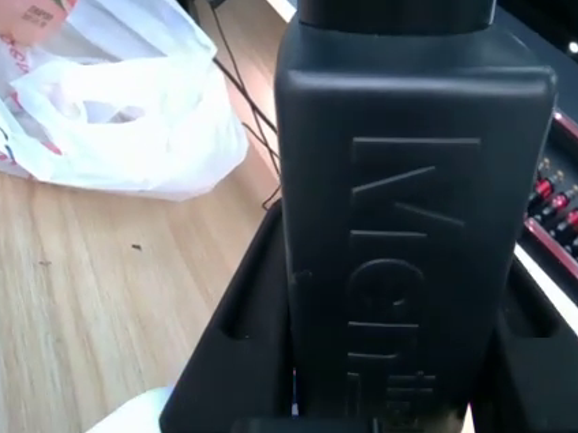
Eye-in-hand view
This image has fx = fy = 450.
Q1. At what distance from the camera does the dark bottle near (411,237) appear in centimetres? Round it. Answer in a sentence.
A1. The dark bottle near (411,237) has a depth from the camera of 6 cm.

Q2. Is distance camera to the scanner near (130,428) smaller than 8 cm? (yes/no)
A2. no

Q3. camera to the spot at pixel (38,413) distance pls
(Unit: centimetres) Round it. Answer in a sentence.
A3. The camera sees the spot at pixel (38,413) at a depth of 17 cm.

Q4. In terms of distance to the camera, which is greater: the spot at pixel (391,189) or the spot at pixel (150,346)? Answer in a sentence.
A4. Between the spot at pixel (391,189) and the spot at pixel (150,346), the more distant from the lens is the spot at pixel (150,346).

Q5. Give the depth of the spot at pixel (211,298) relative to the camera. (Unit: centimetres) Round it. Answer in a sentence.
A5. Seen from the camera, the spot at pixel (211,298) lies at a depth of 30 cm.

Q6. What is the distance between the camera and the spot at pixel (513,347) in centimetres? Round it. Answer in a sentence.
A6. The camera depth at the spot at pixel (513,347) is 7 cm.

